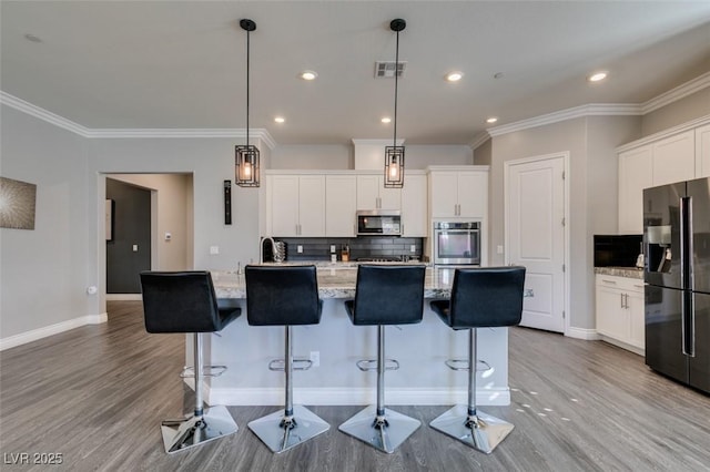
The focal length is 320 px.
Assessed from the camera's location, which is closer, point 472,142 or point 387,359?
point 387,359

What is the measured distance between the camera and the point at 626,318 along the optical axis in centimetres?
349

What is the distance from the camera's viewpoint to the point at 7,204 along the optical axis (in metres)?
3.65

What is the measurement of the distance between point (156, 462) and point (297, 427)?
0.80 metres

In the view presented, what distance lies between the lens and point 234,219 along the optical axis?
4.71 metres

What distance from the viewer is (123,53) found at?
9.11 feet

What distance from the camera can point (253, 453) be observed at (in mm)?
1896

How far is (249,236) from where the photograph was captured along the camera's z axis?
4.72 metres

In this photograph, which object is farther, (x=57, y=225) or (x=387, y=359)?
(x=57, y=225)

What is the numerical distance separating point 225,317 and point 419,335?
54.1 inches

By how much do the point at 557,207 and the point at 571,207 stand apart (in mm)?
156

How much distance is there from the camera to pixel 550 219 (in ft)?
13.7

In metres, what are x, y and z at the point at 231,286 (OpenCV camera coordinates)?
(-0.83, 0.34, 2.18)

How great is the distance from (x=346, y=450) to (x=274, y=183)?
158 inches

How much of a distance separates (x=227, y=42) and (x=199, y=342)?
233 cm

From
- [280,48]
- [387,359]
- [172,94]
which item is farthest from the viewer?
[172,94]

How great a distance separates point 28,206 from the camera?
3885 millimetres

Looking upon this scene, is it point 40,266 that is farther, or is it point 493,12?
point 40,266

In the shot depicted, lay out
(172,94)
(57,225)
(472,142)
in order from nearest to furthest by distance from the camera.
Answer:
(172,94), (57,225), (472,142)

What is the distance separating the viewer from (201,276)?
1.86 metres

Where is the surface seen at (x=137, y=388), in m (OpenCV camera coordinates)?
(-1.82, 1.27, 2.70)

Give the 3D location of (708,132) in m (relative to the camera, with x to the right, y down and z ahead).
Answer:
(3.15, -0.92, 2.89)

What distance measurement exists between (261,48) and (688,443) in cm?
406
